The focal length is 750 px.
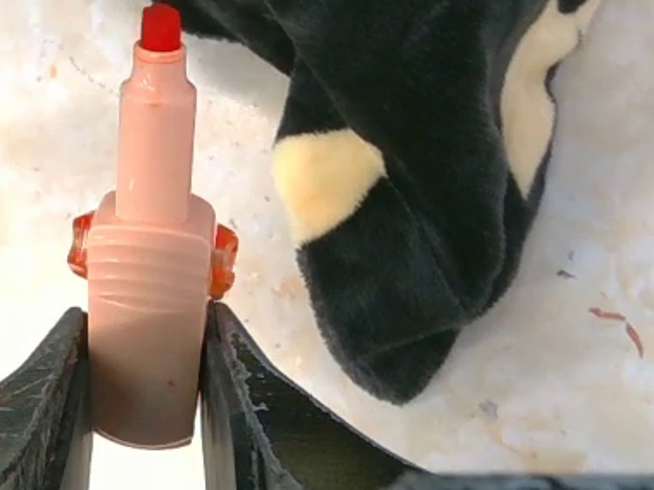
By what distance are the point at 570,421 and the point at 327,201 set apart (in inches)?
4.57

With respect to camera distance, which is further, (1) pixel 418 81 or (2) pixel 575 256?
(2) pixel 575 256

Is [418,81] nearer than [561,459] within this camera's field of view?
Yes

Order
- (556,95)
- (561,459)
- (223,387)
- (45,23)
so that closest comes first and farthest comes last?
(223,387), (561,459), (556,95), (45,23)

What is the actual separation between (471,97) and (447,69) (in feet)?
0.045

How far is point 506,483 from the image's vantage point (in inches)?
1.47

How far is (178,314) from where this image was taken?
0.113 meters

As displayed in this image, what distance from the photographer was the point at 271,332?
1.016 ft

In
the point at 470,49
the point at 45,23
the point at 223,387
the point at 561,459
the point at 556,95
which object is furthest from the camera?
the point at 45,23

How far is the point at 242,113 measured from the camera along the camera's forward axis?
0.333 meters

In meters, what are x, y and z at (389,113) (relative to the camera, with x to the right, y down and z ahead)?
(0.017, -0.039, 0.228)

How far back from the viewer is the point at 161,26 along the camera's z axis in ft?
0.346

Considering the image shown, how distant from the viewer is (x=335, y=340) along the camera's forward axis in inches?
10.30

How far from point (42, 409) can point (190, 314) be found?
0.102ft

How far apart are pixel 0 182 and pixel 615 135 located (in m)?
0.268

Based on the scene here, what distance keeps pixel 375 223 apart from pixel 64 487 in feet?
0.622

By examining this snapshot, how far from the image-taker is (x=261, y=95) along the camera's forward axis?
334 millimetres

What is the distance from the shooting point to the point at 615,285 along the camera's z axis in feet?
0.977

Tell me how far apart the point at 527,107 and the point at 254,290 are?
0.410 ft

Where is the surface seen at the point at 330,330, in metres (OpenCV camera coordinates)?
(0.000, 0.029, 0.262)

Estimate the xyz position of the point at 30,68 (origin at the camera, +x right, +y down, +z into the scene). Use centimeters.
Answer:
(-14.9, -9.0, 35.5)

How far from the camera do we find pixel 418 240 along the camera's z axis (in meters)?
0.264

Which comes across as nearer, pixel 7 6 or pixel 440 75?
pixel 440 75
